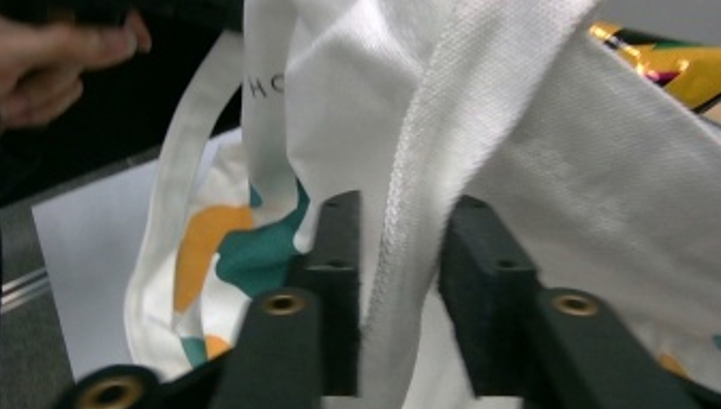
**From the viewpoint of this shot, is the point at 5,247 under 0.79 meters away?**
No

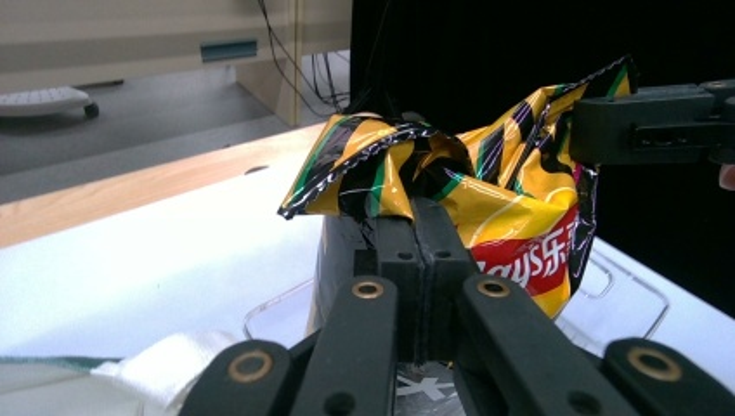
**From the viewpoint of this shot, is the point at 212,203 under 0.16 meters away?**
No

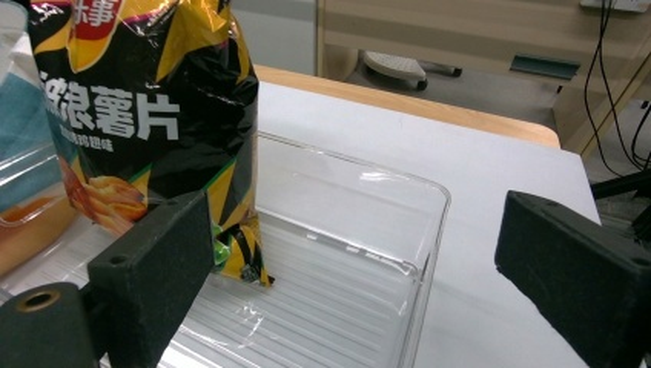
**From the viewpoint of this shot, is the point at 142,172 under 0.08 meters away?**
No

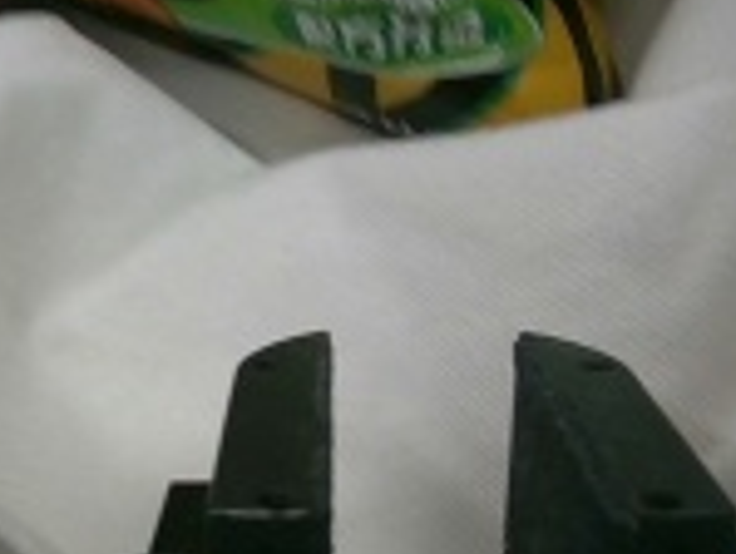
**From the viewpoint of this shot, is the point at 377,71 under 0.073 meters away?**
No

